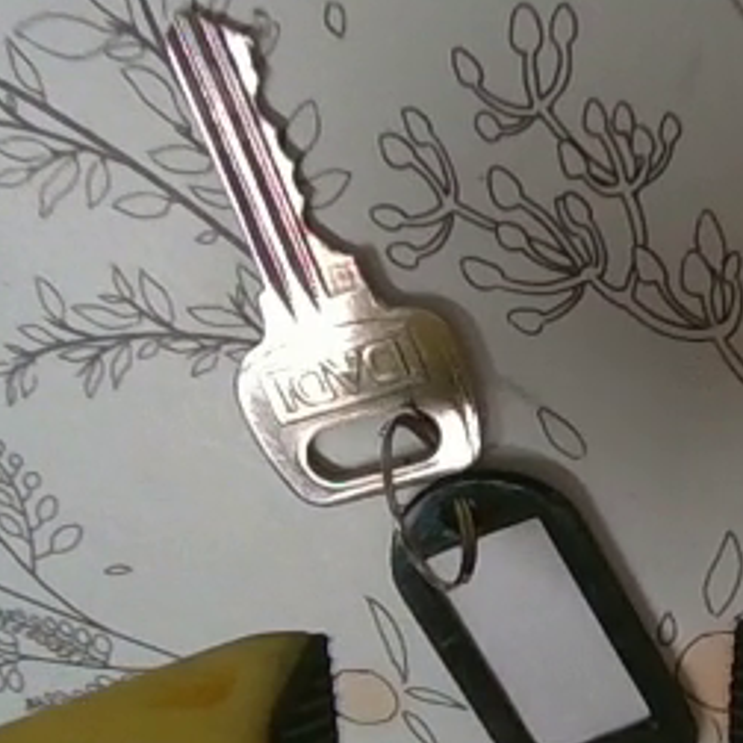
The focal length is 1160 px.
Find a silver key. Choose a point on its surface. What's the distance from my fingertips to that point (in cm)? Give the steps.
Where the fingertips would meet: at (533, 682), depth ~ 9.3 cm
Silver key: at (343, 361), depth ~ 11.9 cm
Forward = object depth - fingertip depth = 11.9 - 9.3 = 2.6 cm
Right of the fingertips ~ -1.9 cm
Down from the fingertips ~ -2.4 cm
Total distance = sqrt(forward**2 + right**2 + down**2) = sqrt(2.6**2 + (-1.9)**2 + (-2.4)**2) = 4.0 cm
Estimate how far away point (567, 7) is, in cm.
10.7
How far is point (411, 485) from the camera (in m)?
0.123
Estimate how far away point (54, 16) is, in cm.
11.0
